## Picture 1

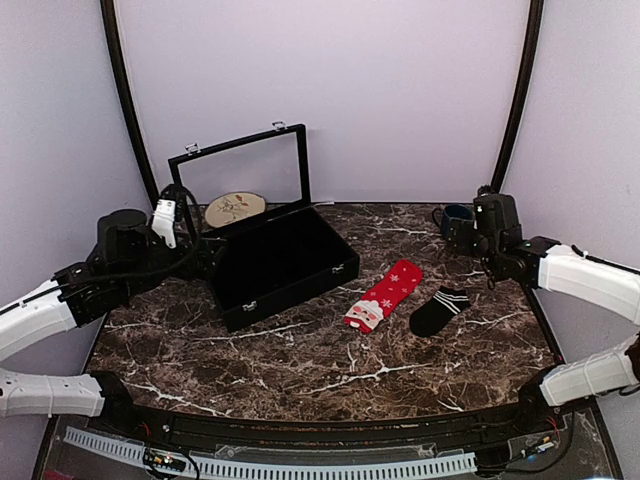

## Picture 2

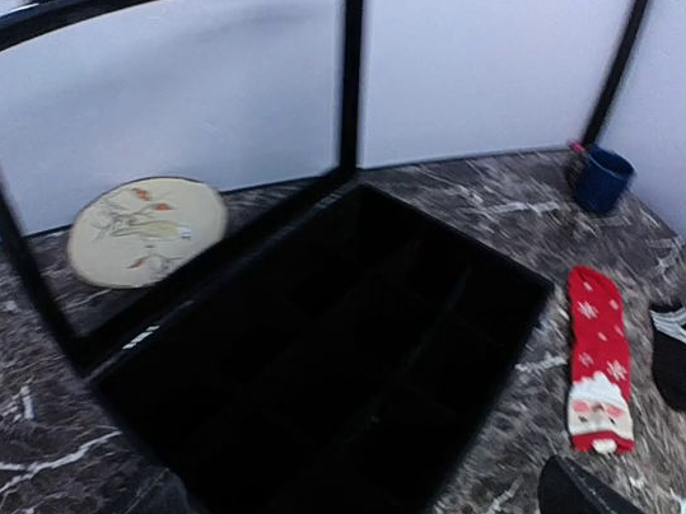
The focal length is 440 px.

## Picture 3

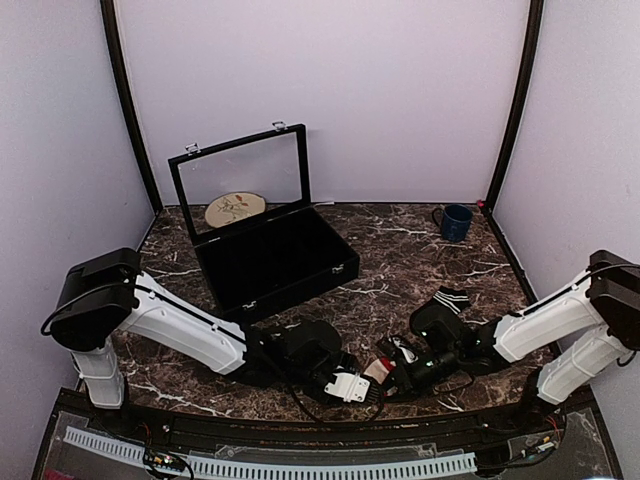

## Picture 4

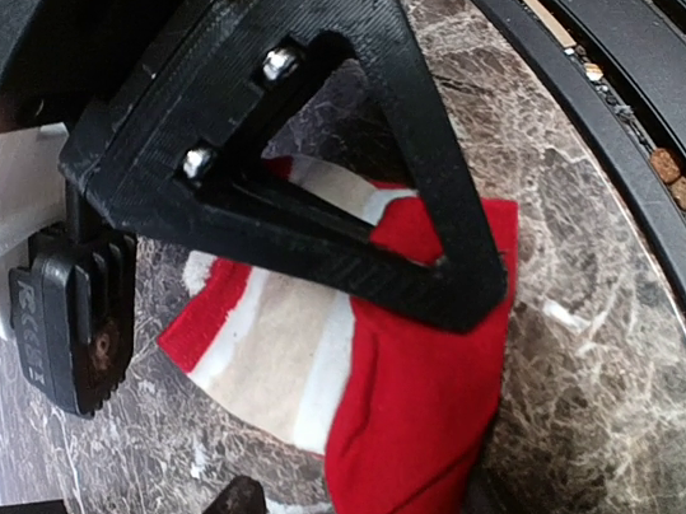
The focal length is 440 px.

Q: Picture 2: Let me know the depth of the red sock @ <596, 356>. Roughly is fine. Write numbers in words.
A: Forty-two centimetres
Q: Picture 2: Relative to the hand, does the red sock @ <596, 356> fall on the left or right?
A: Right
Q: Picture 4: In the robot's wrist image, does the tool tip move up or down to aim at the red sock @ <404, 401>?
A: Up
